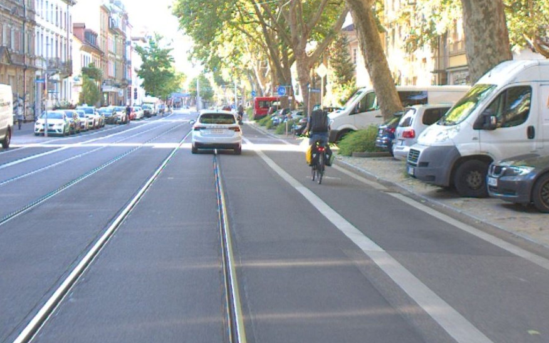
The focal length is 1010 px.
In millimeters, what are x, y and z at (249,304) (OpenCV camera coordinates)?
(-200, 1002, 8095)

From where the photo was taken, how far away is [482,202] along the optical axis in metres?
17.3

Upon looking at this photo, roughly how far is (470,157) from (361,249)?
806cm

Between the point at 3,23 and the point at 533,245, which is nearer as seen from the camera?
the point at 533,245

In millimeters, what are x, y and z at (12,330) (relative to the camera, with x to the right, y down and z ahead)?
(-1824, 1051, 7054)

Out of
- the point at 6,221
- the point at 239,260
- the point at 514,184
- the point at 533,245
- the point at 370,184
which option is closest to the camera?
the point at 239,260

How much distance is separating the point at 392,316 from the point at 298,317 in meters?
0.73

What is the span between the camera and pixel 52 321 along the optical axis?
7.47 meters

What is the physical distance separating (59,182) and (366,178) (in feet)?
23.9

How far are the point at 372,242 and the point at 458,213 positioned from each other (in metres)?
4.76

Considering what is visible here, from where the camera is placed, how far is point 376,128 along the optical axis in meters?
33.7

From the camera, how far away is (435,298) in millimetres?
8455

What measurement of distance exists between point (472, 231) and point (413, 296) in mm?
5451

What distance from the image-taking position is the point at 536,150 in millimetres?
16787

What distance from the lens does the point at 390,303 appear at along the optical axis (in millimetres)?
8234

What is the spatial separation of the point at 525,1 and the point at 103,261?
43945 millimetres

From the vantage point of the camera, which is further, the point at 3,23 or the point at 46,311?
the point at 3,23

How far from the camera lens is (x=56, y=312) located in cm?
786

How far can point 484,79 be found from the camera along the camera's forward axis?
771 inches

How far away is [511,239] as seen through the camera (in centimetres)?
1299

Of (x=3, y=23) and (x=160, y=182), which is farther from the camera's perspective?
(x=3, y=23)

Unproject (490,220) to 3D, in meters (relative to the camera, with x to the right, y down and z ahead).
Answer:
(3.20, 0.68, 15.19)

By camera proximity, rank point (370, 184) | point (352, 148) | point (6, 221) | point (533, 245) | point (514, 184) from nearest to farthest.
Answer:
point (533, 245), point (6, 221), point (514, 184), point (370, 184), point (352, 148)
